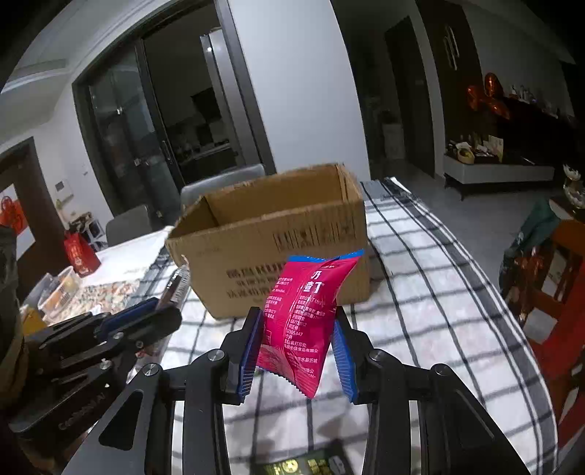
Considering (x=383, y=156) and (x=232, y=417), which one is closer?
(x=232, y=417)

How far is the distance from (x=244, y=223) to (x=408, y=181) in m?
2.647

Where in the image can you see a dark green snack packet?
(311,464)

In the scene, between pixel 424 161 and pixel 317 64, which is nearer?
pixel 317 64

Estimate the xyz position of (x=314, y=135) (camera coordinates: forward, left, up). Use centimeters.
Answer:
(122.4, -11.1, 69.9)

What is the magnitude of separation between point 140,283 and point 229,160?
10.197ft

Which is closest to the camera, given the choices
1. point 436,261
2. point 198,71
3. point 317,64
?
point 436,261

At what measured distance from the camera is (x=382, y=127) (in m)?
2.790

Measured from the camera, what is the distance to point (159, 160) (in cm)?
140.6

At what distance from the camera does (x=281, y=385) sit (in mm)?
219

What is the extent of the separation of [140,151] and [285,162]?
118.6 centimetres

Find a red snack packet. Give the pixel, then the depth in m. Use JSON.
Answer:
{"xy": [304, 314], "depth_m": 0.096}

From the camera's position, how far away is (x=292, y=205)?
0.356 meters

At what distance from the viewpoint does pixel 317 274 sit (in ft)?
0.347

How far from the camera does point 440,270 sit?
0.957 ft

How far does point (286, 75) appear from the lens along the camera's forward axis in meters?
1.006

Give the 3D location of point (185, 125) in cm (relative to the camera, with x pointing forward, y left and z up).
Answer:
(304.9, 186.0, 212.9)

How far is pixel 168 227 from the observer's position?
737mm

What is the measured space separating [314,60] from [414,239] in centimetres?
122.3
